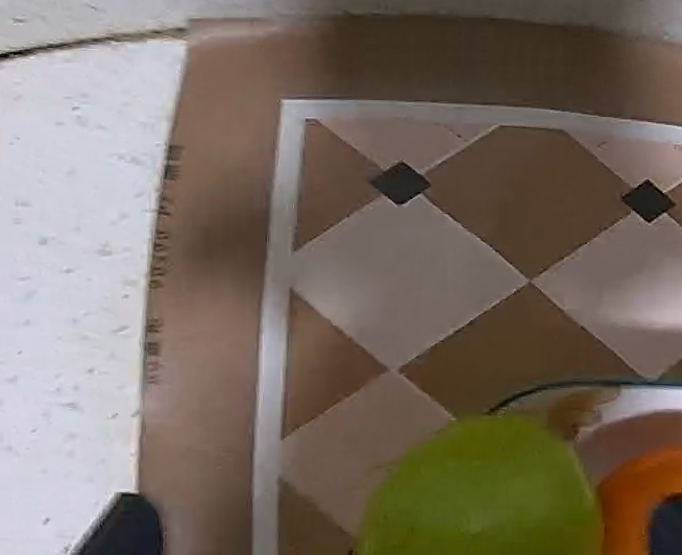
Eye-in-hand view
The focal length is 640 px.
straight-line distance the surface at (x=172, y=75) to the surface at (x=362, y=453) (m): 0.14
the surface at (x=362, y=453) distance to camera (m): 0.19
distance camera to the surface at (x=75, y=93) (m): 0.22
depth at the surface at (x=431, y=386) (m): 0.19
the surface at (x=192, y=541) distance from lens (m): 0.19
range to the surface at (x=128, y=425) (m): 0.20
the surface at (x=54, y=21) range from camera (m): 0.22
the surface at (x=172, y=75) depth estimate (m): 0.22
